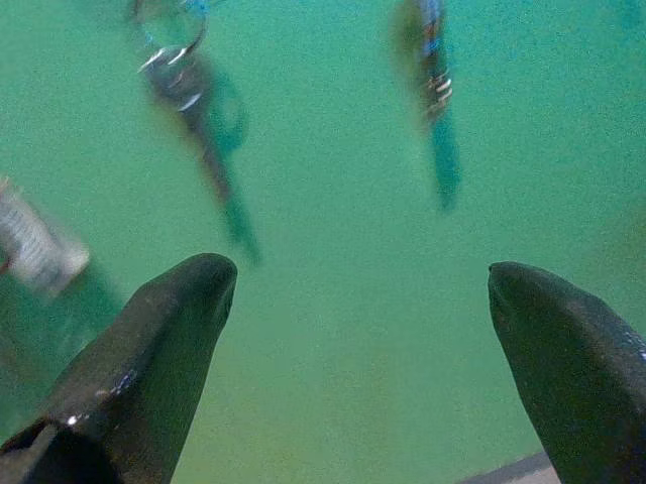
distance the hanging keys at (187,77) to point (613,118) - 187 mm.
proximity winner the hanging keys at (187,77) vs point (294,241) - The hanging keys at (187,77).
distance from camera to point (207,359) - 87 mm.
